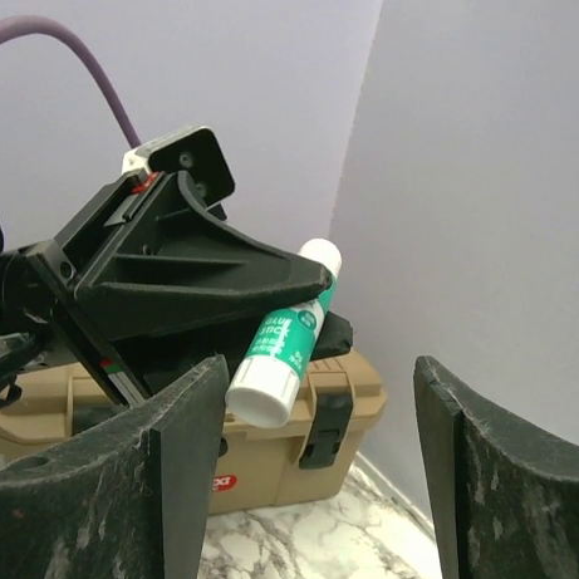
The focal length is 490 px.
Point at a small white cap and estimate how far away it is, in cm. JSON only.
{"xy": [261, 395], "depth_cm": 13.8}
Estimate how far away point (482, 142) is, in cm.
64.9
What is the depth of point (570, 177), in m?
0.566
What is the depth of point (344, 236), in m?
0.864
